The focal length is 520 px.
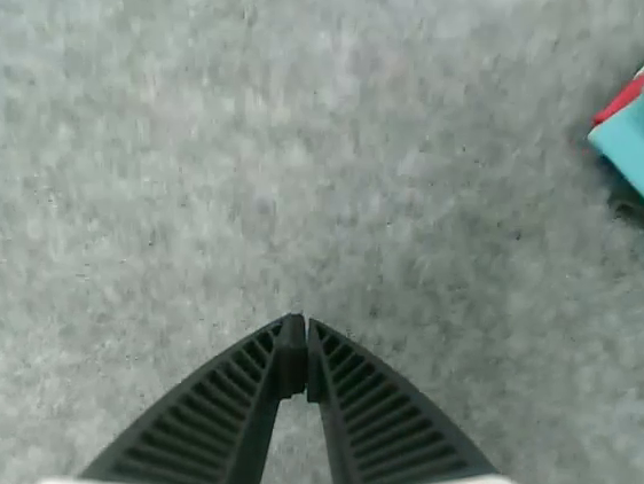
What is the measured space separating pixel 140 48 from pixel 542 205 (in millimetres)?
155

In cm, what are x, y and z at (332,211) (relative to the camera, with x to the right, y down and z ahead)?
(0.4, -1.0, 17.6)

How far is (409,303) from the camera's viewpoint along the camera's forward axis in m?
0.168

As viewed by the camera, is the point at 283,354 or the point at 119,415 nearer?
the point at 283,354

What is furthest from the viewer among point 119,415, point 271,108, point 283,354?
point 271,108

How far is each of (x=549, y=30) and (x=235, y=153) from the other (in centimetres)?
12.8

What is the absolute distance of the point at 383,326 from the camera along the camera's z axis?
16.6cm

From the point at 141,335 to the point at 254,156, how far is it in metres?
0.070

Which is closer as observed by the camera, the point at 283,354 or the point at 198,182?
the point at 283,354

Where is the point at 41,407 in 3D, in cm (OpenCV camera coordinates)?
(-8.4, 5.0, 15.9)

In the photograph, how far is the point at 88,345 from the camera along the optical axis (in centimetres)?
16.4

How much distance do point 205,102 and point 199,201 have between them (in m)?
0.037

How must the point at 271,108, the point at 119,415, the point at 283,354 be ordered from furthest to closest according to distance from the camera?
the point at 271,108, the point at 119,415, the point at 283,354

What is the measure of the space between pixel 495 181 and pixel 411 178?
2.9 cm

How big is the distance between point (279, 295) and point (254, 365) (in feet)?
0.189

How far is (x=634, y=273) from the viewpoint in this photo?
17.1cm

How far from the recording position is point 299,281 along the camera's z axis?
0.170m

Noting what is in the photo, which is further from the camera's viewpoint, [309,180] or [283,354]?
[309,180]

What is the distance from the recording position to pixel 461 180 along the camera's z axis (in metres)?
0.180

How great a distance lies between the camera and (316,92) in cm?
18.8

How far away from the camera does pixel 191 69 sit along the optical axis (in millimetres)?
190

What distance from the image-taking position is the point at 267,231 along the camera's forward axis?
0.572 feet

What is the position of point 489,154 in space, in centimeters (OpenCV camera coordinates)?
(6.0, -3.1, 18.2)
